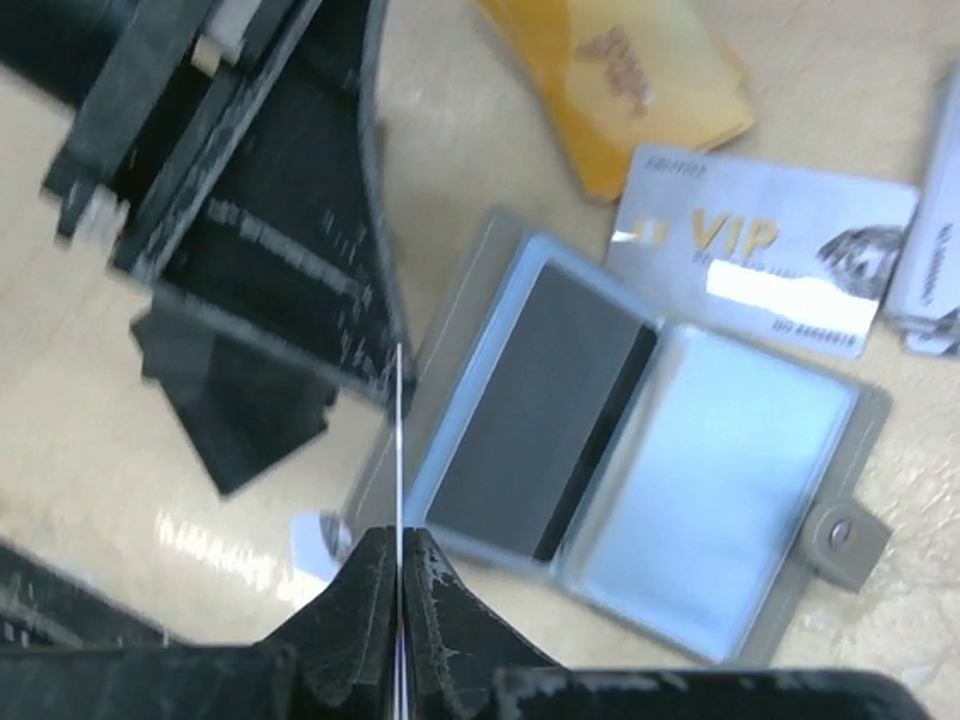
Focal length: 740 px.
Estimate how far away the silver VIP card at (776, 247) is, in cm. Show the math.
Physical size ~ 8.6 cm
Edge pixels: (619, 211), (890, 274)
Size in the image = sqrt((890 - 619)**2 + (274 - 211)**2) = 278 px
Depth = focal length * physical size / size in the image = 740 * 8.6 / 278 = 22.9 cm
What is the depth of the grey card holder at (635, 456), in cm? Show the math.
Physical size ~ 9.8 cm
Edge pixels: (580, 597), (708, 329)
Size in the image = sqrt((708 - 580)**2 + (597 - 329)**2) = 297 px
Depth = focal length * physical size / size in the image = 740 * 9.8 / 297 = 24.4 cm
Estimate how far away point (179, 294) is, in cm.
16.5
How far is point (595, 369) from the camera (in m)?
0.236
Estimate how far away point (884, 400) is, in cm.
23.6
